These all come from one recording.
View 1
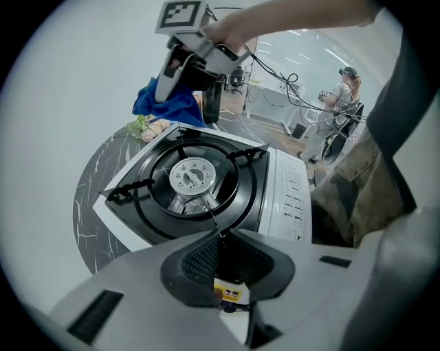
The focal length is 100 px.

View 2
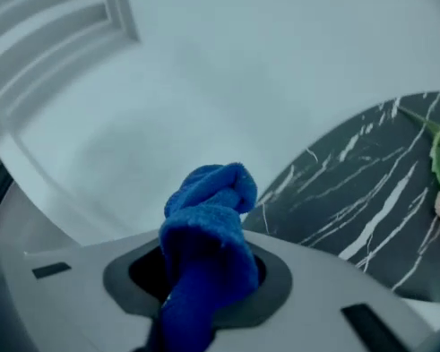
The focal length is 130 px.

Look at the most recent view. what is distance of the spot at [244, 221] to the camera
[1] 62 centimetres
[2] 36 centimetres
[2]
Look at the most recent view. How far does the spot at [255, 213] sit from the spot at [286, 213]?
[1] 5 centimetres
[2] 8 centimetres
[2]
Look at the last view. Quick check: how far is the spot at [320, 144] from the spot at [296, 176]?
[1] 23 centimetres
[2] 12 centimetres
[2]
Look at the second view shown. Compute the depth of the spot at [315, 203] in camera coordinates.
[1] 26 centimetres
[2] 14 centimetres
[1]
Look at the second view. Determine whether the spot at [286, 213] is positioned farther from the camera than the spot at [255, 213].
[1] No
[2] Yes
[1]
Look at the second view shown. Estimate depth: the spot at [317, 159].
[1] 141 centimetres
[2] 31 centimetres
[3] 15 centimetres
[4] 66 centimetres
[2]
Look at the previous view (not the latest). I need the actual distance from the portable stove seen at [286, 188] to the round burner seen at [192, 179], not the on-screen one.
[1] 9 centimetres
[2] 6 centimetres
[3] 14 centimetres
[3]
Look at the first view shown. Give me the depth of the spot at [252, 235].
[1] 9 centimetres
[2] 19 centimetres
[1]
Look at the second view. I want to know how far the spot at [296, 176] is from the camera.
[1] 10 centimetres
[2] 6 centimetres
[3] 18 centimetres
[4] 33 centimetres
[4]
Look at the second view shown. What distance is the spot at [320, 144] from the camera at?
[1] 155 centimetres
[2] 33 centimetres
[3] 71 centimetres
[2]
